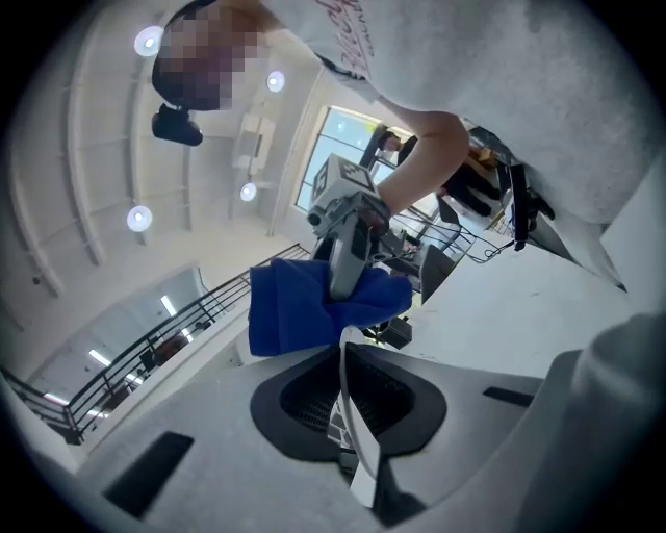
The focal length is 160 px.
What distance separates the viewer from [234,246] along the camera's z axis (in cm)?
456.4

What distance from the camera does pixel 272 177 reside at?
15.383 ft

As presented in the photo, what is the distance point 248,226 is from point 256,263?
1889mm

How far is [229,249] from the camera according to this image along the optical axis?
4381mm

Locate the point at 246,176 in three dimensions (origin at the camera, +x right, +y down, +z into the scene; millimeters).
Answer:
(-3057, -2979, 4364)

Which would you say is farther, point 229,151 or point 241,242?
point 241,242

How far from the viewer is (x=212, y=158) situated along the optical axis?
314.5cm

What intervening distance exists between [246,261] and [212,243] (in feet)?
4.236

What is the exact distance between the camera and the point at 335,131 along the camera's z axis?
3.879m

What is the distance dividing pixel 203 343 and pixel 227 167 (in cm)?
469.1

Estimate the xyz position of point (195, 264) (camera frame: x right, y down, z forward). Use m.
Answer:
(-3.916, -0.039, 3.434)

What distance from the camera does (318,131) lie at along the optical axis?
3.979 metres

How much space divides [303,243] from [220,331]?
4.050m

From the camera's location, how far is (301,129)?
11.854 ft

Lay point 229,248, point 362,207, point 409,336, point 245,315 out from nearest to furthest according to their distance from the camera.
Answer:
point 362,207, point 409,336, point 245,315, point 229,248

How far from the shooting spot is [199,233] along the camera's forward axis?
13.144ft

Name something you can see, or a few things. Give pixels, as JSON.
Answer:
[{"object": "cloth", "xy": [313, 305]}, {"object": "white plate", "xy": [354, 438]}]

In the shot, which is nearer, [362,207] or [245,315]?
[362,207]
